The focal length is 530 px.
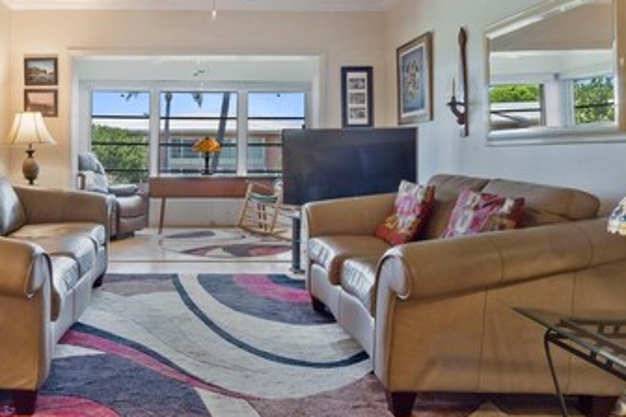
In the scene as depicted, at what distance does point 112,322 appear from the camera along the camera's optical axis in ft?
9.72

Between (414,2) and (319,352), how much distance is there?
3119 millimetres

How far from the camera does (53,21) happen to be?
4.45 m

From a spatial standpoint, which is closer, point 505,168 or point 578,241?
point 578,241

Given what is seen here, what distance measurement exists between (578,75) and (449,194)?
2.97 ft

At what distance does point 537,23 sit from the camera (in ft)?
9.90

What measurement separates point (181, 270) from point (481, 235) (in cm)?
272

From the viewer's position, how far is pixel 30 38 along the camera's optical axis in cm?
442

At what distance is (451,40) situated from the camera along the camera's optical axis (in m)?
3.95

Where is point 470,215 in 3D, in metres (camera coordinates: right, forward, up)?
(0.70, 2.69, -0.02)

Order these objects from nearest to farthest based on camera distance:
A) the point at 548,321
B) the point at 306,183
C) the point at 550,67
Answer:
the point at 548,321 < the point at 550,67 < the point at 306,183

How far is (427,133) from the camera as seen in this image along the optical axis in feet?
14.6

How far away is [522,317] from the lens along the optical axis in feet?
7.35

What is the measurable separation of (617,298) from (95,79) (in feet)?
20.2

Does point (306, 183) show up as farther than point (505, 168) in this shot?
Yes

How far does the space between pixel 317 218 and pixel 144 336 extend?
4.37 ft

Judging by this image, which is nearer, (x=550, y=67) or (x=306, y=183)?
(x=550, y=67)

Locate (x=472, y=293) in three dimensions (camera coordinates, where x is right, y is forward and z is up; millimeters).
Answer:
(562, 2179, -304)

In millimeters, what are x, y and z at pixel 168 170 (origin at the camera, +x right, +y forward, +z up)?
(-2014, 7100, 530)

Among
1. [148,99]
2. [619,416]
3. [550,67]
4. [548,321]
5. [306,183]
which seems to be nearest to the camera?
[548,321]

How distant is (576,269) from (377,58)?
3.42 m

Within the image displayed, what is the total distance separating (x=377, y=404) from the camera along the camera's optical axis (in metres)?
2.32

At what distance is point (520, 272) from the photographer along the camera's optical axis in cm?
216
